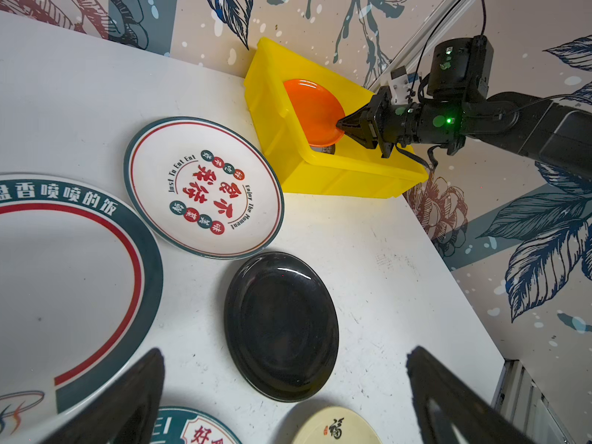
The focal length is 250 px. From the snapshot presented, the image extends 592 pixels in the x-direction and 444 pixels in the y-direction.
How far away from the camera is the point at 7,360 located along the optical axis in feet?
0.528

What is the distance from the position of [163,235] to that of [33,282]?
0.320 feet

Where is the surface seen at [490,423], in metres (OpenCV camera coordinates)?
(0.048, 0.046, 0.065)

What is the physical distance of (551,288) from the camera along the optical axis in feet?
1.789

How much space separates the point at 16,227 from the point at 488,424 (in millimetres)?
306

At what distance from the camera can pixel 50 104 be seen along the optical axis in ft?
0.843

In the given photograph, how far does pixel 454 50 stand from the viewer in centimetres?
33.8

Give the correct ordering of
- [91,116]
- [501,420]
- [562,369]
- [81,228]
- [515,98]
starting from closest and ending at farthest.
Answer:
[501,420]
[81,228]
[91,116]
[515,98]
[562,369]

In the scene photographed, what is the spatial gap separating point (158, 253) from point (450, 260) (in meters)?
0.700

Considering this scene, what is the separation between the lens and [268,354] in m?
0.271

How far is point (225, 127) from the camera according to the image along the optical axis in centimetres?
36.6

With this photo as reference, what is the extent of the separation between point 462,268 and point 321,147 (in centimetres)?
47.9

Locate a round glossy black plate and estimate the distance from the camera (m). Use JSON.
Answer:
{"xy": [279, 326], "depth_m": 0.295}

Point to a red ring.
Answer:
(28,288)

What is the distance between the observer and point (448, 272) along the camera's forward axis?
61.5cm

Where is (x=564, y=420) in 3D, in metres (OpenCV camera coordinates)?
(0.570, 0.395, 0.567)

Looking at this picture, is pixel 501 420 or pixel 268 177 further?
pixel 268 177

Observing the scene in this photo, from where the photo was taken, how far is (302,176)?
374mm

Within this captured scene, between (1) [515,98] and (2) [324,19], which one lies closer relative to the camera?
(1) [515,98]
